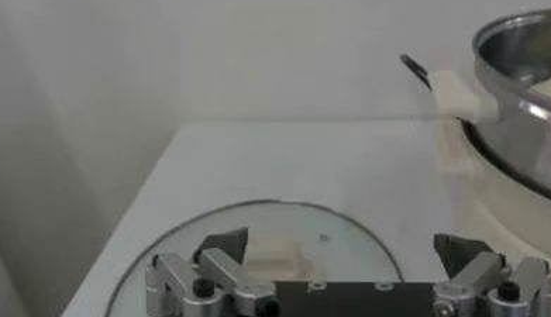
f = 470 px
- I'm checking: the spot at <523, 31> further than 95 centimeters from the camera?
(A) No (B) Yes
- (A) No
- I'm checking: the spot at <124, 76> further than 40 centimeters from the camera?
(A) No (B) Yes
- (B) Yes
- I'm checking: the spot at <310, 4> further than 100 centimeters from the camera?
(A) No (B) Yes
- (A) No
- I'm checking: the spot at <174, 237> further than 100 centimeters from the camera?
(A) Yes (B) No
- (B) No
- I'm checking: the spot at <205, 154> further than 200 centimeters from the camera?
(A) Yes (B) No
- (B) No
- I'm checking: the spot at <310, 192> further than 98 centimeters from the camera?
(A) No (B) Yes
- (A) No
